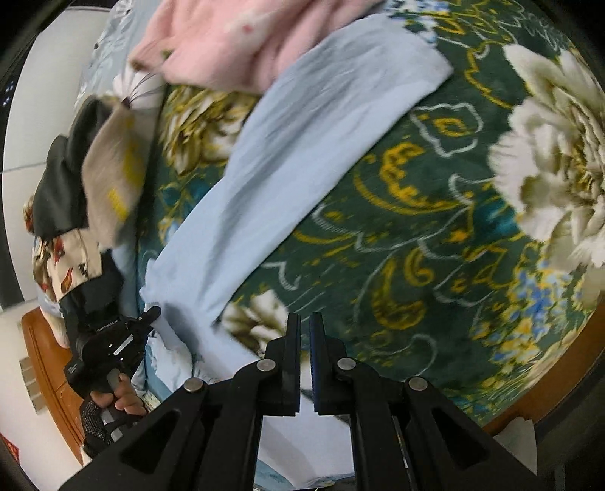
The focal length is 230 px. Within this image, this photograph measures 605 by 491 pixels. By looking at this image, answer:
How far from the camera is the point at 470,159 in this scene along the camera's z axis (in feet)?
0.419

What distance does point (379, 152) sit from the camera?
162 mm

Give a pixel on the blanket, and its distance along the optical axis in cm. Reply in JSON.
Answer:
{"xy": [435, 234], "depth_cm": 15.9}

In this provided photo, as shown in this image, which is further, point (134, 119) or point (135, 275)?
point (135, 275)

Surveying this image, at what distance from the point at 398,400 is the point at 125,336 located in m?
0.351

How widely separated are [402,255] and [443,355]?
0.105 metres

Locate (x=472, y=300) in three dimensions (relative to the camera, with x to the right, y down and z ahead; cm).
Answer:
(14.2, 3.3, 15.3)

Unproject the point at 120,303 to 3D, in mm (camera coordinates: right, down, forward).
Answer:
(-333, 80, 326)

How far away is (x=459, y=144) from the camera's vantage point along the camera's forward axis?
0.421 ft

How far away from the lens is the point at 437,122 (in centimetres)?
13.1

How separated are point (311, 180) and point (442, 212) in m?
0.111

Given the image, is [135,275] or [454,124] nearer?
[454,124]

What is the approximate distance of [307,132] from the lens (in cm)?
17.7

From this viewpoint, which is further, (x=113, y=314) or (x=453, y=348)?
(x=113, y=314)

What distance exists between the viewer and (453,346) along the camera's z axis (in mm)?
167

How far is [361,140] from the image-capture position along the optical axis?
6.42 inches

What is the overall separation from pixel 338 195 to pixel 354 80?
0.103 m

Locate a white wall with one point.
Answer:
(45, 94)

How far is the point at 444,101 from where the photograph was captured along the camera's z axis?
121 millimetres
